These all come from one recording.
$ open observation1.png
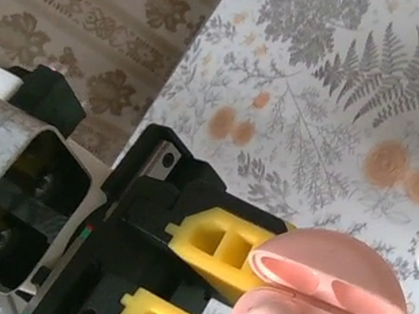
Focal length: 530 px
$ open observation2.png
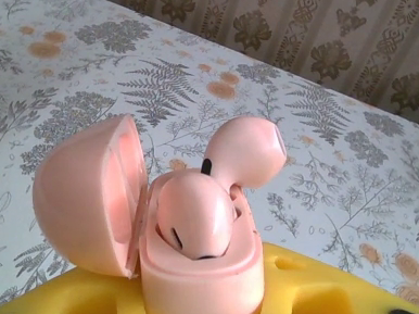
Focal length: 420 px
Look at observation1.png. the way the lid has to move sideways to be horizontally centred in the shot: left.
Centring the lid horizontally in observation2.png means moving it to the right.
